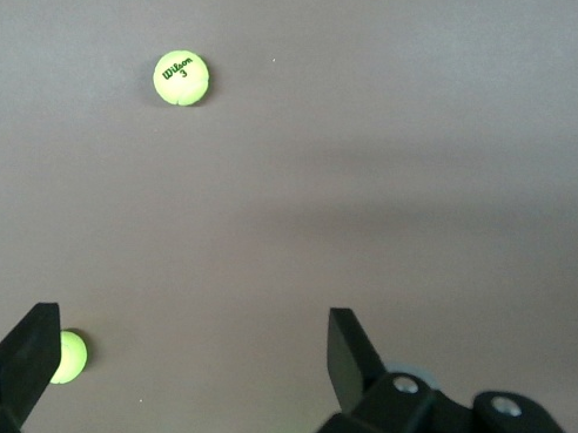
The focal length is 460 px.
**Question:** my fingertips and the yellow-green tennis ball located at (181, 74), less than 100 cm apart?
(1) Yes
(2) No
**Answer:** 1

